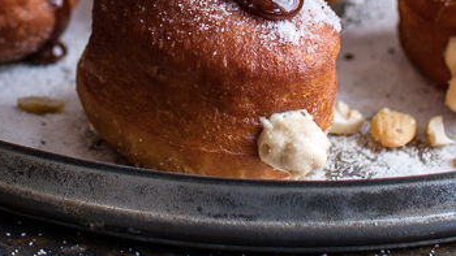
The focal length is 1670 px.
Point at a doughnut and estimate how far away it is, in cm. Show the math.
Position in the image: (199, 66)
Edge pixels: (87, 46), (332, 92)
Size in the image = sqrt((332 - 87)^2 + (92 - 46)^2) = 249 px
True size: about 7.0 cm
Distance = focal length * true size / size in the image = 1670 * 7.0 / 249 = 46.9 cm
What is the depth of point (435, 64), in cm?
52.1
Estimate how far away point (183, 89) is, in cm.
46.6
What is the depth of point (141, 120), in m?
0.475
